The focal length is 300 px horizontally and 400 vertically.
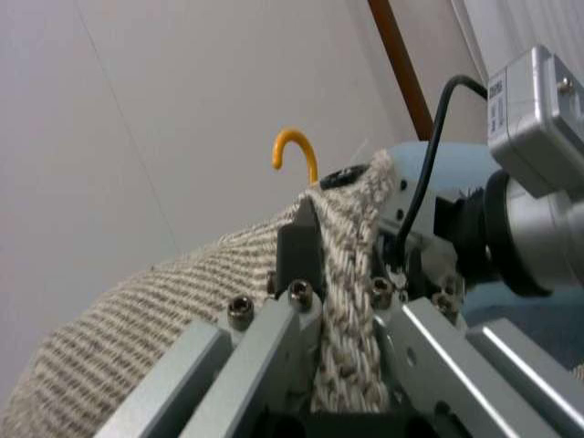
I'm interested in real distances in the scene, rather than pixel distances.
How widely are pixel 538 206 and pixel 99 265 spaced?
0.73m

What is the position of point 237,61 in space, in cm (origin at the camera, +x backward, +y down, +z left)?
(-76.8, -30.9, 13.5)

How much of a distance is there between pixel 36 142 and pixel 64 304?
0.821 feet

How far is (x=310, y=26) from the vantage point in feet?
2.77

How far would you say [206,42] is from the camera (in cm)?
73.9

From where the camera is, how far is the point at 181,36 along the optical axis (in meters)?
0.71

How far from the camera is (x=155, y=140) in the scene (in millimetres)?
687

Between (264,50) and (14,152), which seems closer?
(14,152)

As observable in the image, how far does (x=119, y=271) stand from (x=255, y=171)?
0.37 m

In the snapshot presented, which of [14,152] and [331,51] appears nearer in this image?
[14,152]

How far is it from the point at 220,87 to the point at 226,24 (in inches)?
4.95

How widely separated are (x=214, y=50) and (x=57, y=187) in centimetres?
42.1

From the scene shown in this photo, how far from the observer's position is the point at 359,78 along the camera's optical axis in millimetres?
893

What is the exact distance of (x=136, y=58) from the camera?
672mm

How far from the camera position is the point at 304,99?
0.83m

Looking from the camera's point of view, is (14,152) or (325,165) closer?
(14,152)

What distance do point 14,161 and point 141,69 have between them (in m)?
0.28

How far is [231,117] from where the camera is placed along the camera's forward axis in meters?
0.76

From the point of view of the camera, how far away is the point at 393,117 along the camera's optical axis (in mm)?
924

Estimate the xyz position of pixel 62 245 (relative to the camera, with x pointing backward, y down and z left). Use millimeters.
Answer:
(-603, 39, 467)

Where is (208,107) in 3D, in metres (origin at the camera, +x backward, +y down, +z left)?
(-0.740, -0.212, 0.203)
